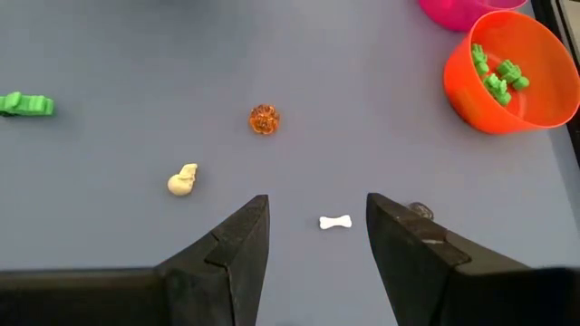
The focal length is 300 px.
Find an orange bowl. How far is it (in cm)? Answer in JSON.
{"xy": [514, 39], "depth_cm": 29.3}
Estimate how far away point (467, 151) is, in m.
0.273
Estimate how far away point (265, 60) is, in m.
0.250
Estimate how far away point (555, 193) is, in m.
0.284
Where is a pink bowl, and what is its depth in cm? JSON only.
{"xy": [456, 14], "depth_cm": 29.1}
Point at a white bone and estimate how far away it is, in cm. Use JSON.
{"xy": [329, 222], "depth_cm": 22.1}
